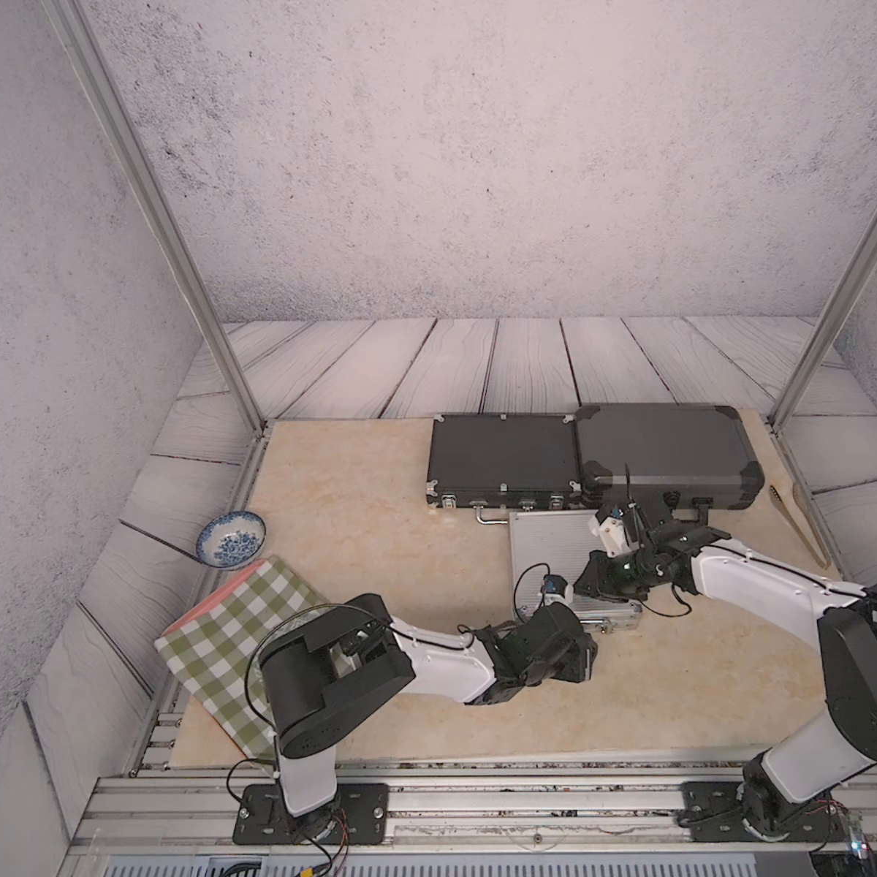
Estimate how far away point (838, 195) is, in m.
0.901
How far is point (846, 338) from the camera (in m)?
1.042
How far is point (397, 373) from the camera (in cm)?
117.8
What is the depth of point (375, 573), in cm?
99.7
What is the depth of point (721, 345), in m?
1.129
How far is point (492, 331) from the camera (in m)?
1.105
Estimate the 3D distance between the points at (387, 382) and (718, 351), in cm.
69.5
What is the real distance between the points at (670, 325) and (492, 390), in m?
0.388
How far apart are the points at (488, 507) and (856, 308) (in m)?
0.777
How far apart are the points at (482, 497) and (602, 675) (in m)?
0.382
